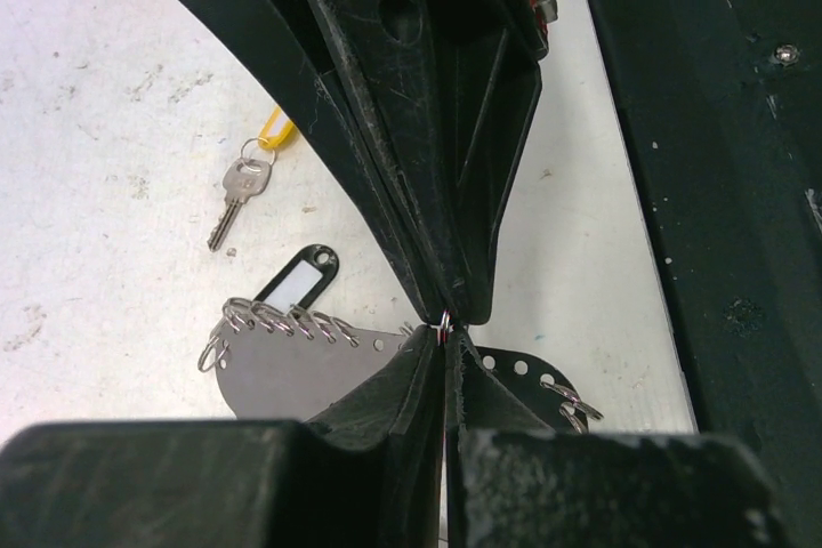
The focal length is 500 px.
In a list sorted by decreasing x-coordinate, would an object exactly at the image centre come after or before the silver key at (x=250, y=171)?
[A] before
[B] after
[A] before
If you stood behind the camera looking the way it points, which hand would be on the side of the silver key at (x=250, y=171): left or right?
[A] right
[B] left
[B] left
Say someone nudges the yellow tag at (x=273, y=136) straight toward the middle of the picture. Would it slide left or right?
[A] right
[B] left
[A] right
